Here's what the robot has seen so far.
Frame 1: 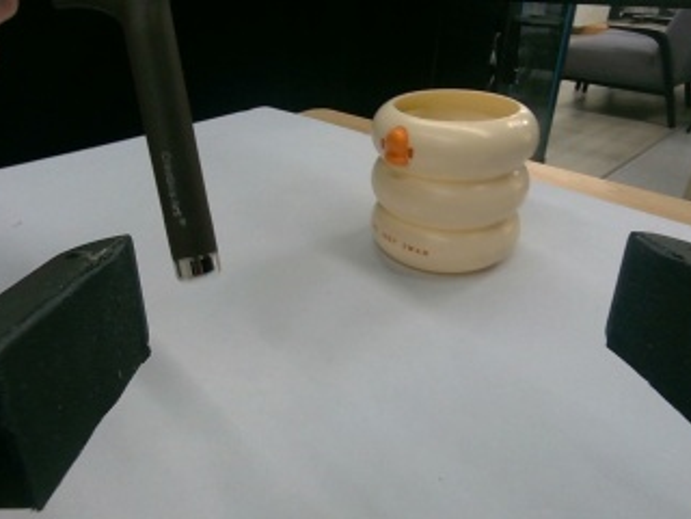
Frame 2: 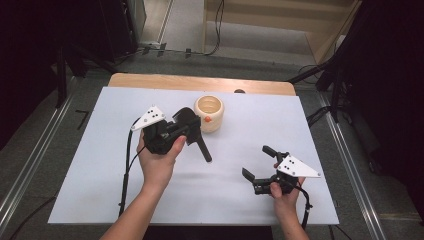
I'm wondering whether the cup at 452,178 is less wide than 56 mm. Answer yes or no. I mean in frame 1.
No.
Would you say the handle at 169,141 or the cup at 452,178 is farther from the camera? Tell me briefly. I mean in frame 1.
That would be the cup.
